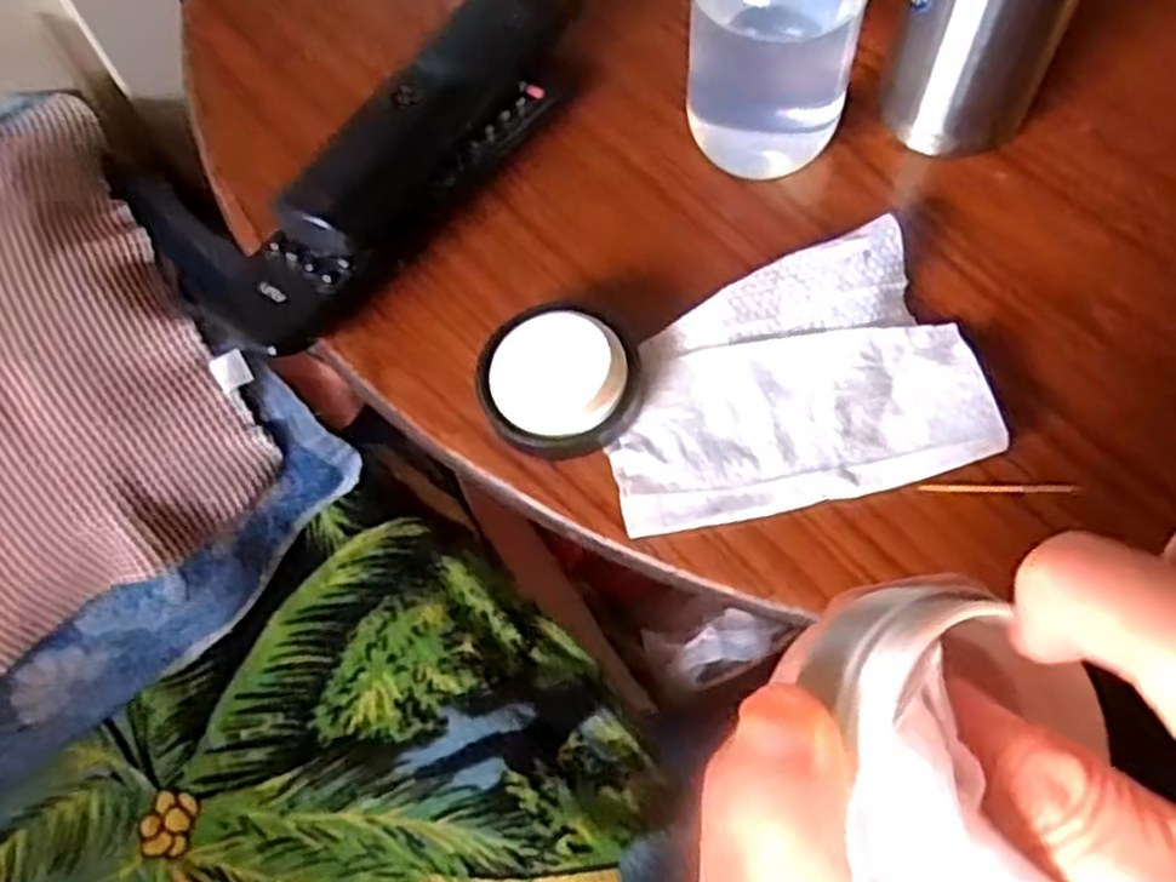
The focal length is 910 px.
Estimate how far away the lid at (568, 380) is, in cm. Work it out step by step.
Edges: (475, 380), (640, 380)
Real span ≈ 6.6 cm
Span in the image = 640 - 475 = 165 px
Distance from the camera = focal length × real span / span in the image = 910 × 6.6 / 165 = 36.4 cm
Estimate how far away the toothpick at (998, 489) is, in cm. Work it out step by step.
Edges: (916, 488), (1080, 488)
Real span ≈ 6.2 cm
Span in the image = 1080 - 916 = 164 px
Distance from the camera = focal length × real span / span in the image = 910 × 6.2 / 164 = 34.4 cm
